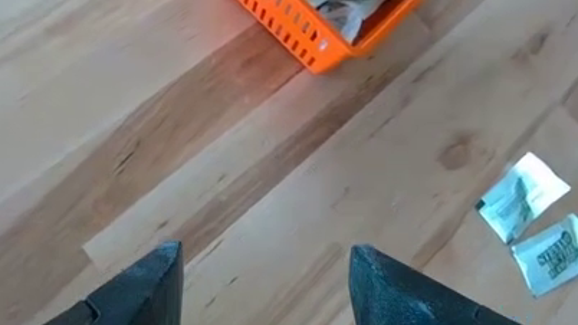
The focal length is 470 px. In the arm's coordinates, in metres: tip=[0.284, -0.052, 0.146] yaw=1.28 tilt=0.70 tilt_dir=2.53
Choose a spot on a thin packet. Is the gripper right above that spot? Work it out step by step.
Thin packet: at (558, 255)
Going straight down, the gripper lands at: (178, 307)
Error right in the image: about 0.250 m
Error up in the image: about 0.037 m
Image right, in the arm's axes = (cos(yaw), sin(yaw)) = (cos(1.28), sin(1.28)) = (0.287, 0.958)
Image up, in the arm's axes = (-sin(yaw), cos(yaw)) = (-0.958, 0.287)
Move = error right * image right + error up * image up = 0.250 * (0.287, 0.958) + 0.037 * (-0.958, 0.287) = (0.036, 0.250) m
New position = tip + move = (0.284, -0.052) + (0.036, 0.250) = (0.320, 0.198) m
Distance to move = sqrt(0.036^2 + 0.250^2) = 0.253 m
Lined up (within 0.02 m)? 0.253 >= 0.02, so no
